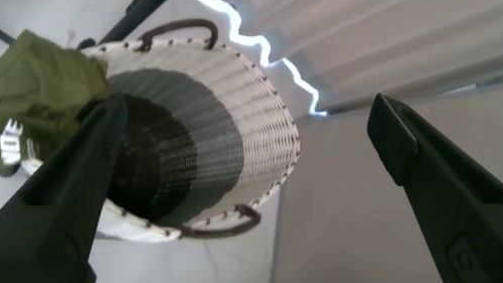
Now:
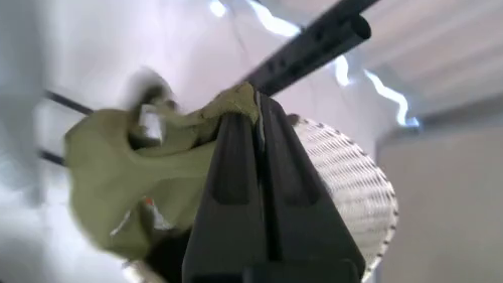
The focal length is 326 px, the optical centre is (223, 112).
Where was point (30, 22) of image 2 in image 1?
out of view
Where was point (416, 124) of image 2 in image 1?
[324, 114]
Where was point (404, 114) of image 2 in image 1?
[315, 104]
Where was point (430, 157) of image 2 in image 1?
[332, 138]
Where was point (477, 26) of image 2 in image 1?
[378, 21]
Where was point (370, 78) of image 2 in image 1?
[289, 67]
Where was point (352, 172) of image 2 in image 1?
[262, 115]
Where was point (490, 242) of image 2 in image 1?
[373, 206]
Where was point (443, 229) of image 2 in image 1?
[337, 198]
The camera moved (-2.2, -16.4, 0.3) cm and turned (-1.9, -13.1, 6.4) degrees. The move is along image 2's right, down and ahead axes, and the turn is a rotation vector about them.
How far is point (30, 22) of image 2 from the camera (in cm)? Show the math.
Same point in image 1: out of view, so can't triangulate
Depth by eye ≈ 85.6 cm
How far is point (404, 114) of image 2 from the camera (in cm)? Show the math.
Same point in image 1: (315, 104)
Lens distortion: small
Corrected for the turn = (315, 104) rotated by (1.9, 13.1, -6.4) degrees = (400, 76)
Parallax in y = 76 - 114 = -38 px
Pixels from centre = 76 - 112 = -36 px
Depth = (focal length × move down - pixels from centre × move ahead) / parallax = (326 × (-16.4) - (-36) × 0.3) / (-38) = (-5346.4 - (-10.8)) / (-38) = -5335.6 / (-38) = 140.4 cm
